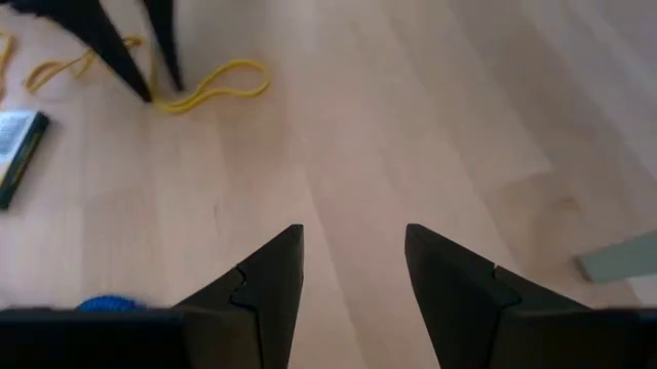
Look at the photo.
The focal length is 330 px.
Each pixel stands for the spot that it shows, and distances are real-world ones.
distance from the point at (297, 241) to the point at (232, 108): 6.5in
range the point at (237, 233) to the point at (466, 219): 5.2in
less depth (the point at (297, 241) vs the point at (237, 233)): the point at (297, 241)
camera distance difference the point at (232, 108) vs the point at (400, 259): 1.9in
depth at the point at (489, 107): 8.5in
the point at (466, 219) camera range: 7.4in
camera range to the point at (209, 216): 7.9in
